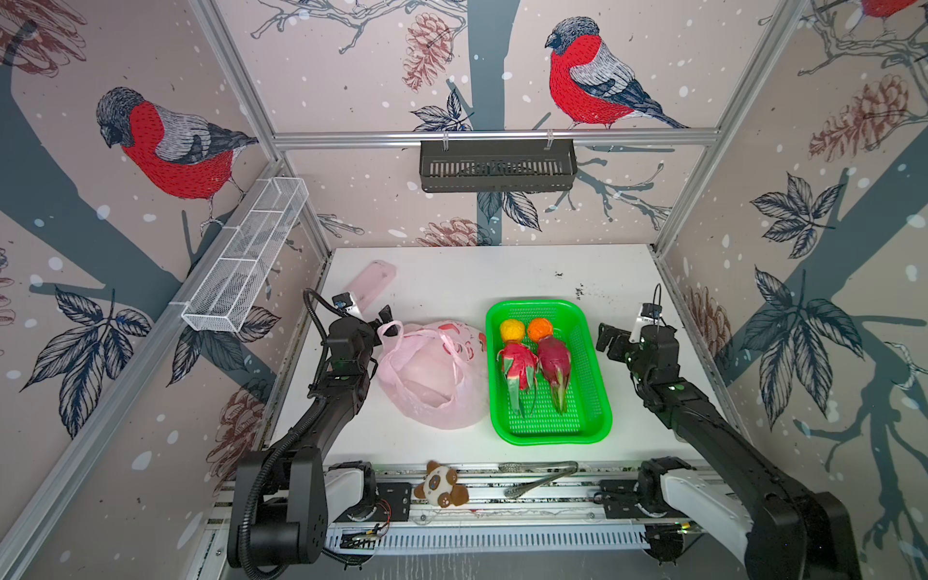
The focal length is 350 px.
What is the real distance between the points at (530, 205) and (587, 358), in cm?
54.7
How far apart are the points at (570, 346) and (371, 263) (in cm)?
69.6
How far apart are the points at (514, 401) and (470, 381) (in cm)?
14.8
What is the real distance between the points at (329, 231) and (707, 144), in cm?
120.7
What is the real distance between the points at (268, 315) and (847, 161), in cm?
131.7
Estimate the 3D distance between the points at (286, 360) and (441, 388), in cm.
48.1
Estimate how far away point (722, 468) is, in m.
0.562
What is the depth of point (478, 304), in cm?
110.0
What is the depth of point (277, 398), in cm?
95.6
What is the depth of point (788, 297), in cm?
75.0
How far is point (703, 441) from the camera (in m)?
0.533
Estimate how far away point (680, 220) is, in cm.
117.2
